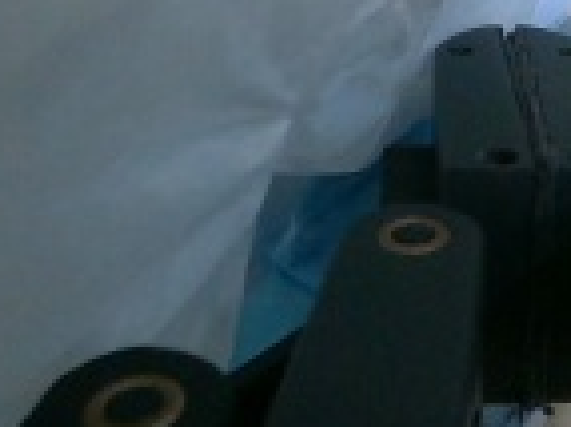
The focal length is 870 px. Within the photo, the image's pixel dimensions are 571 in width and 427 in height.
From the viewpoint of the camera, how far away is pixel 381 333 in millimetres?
66

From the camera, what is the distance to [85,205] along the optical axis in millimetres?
123

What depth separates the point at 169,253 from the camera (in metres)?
0.122

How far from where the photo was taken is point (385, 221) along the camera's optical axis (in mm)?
80

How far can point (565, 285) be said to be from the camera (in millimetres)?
85

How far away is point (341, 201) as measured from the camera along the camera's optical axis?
0.117 metres

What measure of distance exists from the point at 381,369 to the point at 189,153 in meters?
0.066

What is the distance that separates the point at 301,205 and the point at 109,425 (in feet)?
0.192

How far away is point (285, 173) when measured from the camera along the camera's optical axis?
0.399 feet

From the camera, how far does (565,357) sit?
88 mm

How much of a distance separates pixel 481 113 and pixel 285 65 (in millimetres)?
37

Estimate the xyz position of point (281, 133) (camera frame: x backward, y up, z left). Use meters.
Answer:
(-0.120, 0.011, 0.000)

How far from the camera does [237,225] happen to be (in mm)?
118

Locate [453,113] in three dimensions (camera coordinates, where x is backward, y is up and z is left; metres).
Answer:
(-0.092, 0.011, -0.018)

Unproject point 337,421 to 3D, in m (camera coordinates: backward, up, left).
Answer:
(-0.058, -0.013, -0.004)

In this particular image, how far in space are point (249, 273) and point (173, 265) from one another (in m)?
0.011

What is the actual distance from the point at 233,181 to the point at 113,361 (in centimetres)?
5.3
